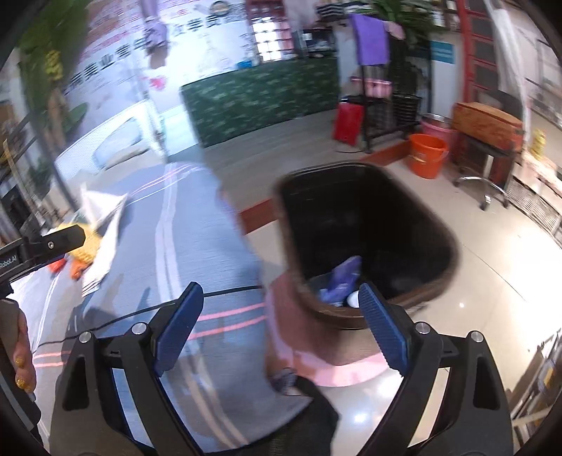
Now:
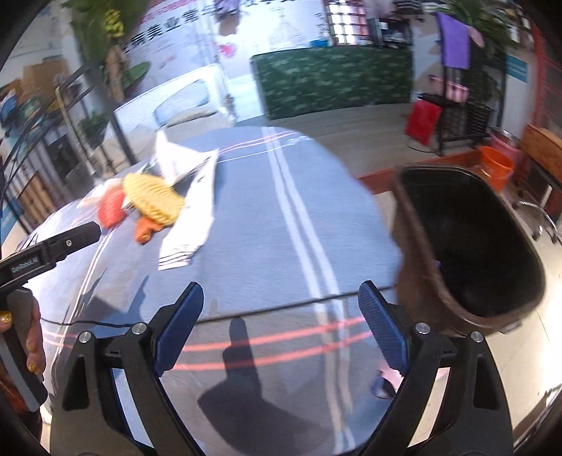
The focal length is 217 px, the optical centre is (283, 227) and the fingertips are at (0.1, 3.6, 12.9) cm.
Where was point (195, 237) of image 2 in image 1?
[103, 268]
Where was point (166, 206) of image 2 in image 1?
[89, 248]
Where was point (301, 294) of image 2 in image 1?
[155, 301]
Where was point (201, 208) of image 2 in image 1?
[108, 246]
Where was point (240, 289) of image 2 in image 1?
[122, 301]
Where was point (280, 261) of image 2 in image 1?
[147, 277]
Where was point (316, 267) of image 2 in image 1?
[168, 279]
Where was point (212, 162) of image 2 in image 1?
[121, 205]
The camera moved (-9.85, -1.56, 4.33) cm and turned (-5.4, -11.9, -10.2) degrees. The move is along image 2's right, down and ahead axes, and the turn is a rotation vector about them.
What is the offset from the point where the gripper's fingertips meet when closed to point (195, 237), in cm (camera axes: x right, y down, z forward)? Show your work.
In image 1: (103, 268)
Lens distortion: too large to triangulate
Depth: about 19.9 cm
Right of the camera: about -8.5 cm
Down from the camera: about 0.9 cm
Offset = (right, down, depth) - fingertips = (-8.5, 0.9, 19.9) - (0.1, 3.6, 12.9) = (-8.6, -2.7, 7.0) cm
If I closed now, would that point be between the fingertips? no
